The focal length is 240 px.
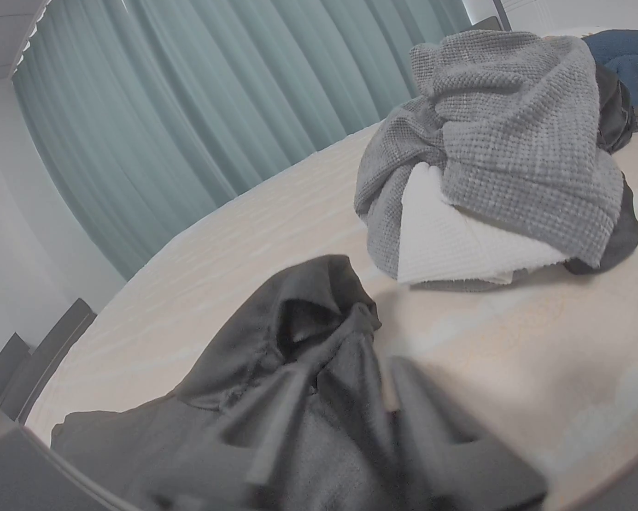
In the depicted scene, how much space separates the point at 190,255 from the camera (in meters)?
0.596

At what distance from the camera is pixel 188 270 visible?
48.9 centimetres

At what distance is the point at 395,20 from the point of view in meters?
0.847

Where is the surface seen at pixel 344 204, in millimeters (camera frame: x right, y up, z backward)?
(34, 68, -313)

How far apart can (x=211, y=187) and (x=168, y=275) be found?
3.505ft

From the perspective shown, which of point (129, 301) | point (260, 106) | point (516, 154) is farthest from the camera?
point (260, 106)

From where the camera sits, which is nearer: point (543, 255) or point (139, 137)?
point (543, 255)

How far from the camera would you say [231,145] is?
1.292 m

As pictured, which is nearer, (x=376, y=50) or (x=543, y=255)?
(x=543, y=255)

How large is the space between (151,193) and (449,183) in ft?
6.401

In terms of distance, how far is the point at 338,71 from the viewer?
102.0cm

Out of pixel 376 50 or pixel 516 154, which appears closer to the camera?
pixel 516 154

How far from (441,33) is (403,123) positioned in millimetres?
1406

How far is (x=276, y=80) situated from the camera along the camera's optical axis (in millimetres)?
1071

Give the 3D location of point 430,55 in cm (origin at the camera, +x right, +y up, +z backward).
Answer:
(8.5, 15.7, -13.7)

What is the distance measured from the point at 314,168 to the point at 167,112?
123.0cm

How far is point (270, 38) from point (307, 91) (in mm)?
356

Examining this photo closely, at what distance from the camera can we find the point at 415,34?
890 mm

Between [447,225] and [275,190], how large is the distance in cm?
63.4

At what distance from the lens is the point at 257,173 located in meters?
1.381

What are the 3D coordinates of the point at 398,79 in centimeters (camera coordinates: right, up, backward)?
(39.9, 92.0, -101.0)

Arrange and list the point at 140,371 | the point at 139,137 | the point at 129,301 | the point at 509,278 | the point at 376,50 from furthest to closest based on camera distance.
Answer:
the point at 139,137 > the point at 376,50 > the point at 129,301 > the point at 140,371 > the point at 509,278

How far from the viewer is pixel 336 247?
234mm
